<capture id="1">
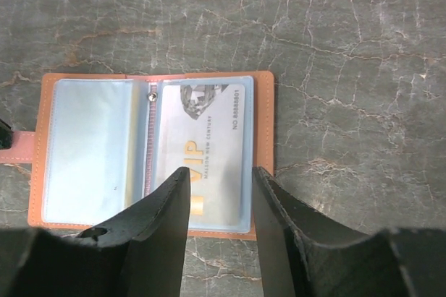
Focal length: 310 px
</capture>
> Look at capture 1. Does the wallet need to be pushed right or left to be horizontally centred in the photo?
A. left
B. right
B. right
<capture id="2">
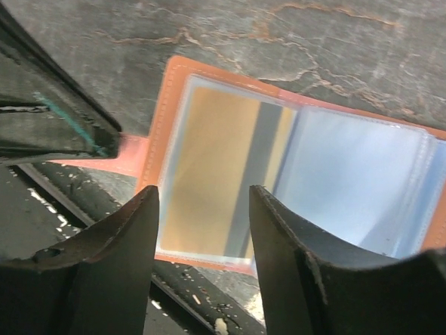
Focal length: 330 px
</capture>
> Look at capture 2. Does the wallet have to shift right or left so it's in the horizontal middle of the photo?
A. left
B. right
A. left
